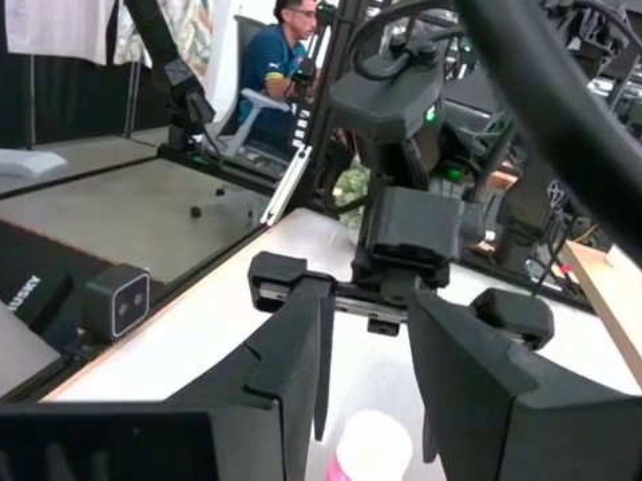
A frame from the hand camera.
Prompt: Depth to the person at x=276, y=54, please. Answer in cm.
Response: I'd estimate 234.1 centimetres.

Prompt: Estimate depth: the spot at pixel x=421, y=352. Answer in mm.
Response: Roughly 96 millimetres.

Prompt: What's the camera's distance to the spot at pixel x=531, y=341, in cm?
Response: 24.9 centimetres or so.

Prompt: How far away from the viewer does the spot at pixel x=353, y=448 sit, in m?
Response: It's 0.237 metres away.

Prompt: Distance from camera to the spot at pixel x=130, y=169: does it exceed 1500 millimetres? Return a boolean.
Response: true

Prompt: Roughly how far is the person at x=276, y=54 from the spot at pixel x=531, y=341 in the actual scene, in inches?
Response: Close to 93.6 inches.

